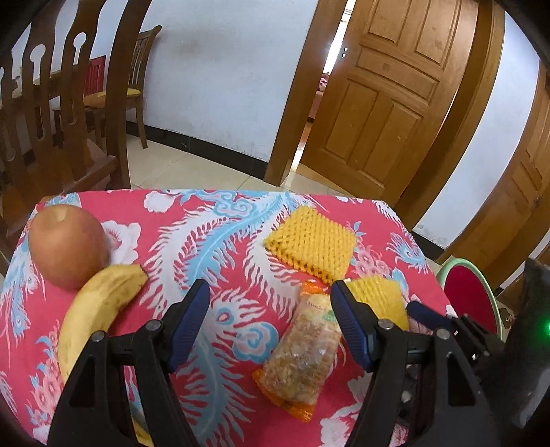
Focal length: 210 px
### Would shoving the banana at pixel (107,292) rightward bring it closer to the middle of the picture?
yes

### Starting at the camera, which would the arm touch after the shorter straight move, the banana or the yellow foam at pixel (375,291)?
the banana

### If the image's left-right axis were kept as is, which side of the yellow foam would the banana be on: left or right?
left

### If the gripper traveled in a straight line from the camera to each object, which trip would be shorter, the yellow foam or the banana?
the banana

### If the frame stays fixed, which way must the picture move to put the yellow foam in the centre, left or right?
left

